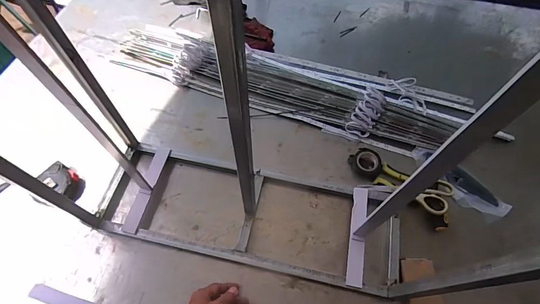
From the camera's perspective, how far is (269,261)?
0.60 m

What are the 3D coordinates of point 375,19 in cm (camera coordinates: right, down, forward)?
(31.6, -39.6, 93.1)

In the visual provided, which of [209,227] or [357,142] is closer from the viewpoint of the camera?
[209,227]

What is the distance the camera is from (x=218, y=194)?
2.238ft

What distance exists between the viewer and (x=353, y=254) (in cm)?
60.0

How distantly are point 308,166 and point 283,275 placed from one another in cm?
23.9

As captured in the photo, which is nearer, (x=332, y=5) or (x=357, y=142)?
(x=357, y=142)

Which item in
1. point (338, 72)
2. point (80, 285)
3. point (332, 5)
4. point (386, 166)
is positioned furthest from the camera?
point (332, 5)

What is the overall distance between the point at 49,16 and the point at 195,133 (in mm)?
383

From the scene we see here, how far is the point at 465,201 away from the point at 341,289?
32.6 cm

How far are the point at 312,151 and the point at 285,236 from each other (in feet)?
0.68

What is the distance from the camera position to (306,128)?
2.475 feet

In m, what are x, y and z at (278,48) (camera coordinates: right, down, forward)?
(0.024, -0.295, 0.889)

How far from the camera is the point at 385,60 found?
2.871 ft

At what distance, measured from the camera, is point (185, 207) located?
2.191ft

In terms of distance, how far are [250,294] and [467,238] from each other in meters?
0.46

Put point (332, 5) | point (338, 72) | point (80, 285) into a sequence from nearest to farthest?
point (80, 285) → point (338, 72) → point (332, 5)

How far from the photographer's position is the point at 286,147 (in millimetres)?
739

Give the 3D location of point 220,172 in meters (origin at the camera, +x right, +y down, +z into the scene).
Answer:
(-0.113, 0.046, 0.709)

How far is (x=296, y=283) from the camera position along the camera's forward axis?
591 mm

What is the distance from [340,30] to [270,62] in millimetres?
254

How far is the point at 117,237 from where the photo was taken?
0.63 m

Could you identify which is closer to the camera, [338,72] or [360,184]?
[360,184]
